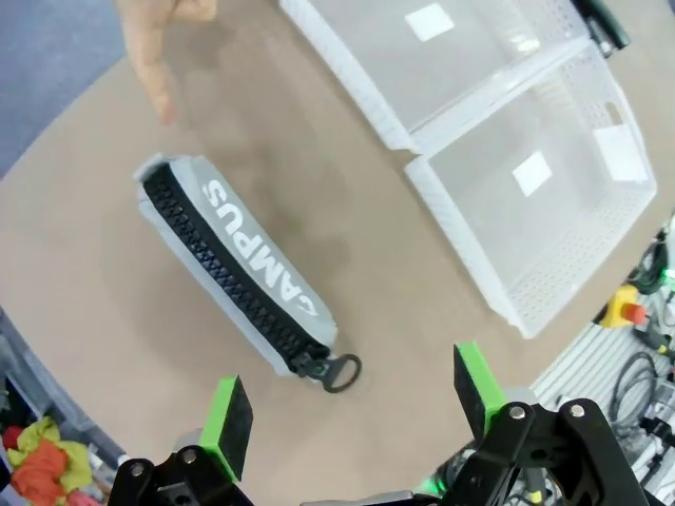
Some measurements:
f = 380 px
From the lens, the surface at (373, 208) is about 0.371 m away.
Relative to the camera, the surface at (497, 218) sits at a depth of 0.399 m.
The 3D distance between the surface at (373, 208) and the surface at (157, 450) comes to 0.355 m.
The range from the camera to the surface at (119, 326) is 0.333 m.
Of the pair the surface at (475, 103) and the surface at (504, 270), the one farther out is the surface at (504, 270).
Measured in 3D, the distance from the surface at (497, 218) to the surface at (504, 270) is 0.060 m.
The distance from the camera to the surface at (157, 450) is 0.358 m.
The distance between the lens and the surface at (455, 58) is 0.364 m.
